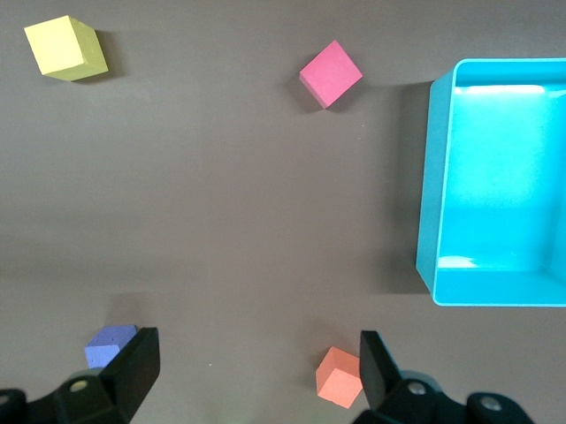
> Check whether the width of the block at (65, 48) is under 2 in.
Nope.
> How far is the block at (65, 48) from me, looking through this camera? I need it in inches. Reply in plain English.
The block at (65, 48) has a depth from the camera of 17.7 in.
